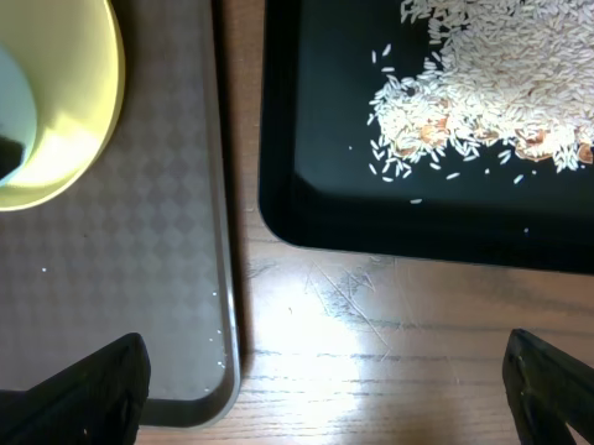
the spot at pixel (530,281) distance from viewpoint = 23.1 centimetres
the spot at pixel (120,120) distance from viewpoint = 25.8 centimetres
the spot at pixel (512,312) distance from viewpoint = 23.7 centimetres
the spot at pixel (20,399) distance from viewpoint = 6.7 centimetres
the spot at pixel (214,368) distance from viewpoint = 28.1 centimetres
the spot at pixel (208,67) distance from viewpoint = 23.8 centimetres
